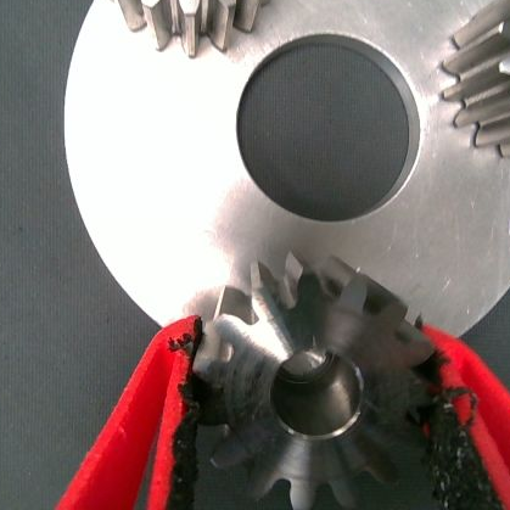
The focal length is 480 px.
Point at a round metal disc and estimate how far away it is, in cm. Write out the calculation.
Location: (177, 214)
Edges: (66, 129), (472, 129)
Size in the image = 472 - 66 = 406 px
Physical size: about 11.1 cm
Distance = focal length * physical size / size in the image = 480 * 11.1 / 406 = 13.1 cm
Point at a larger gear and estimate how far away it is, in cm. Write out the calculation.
Location: (307, 360)
Edges: (196, 372), (427, 395)
Size in the image = sqrt((427 - 196)^2 + (395 - 372)^2) = 232 px
Physical size: about 3.9 cm
Distance = focal length * physical size / size in the image = 480 * 3.9 / 232 = 8.1 cm
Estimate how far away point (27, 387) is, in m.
0.127
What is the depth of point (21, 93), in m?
0.123
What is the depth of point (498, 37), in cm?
11.1
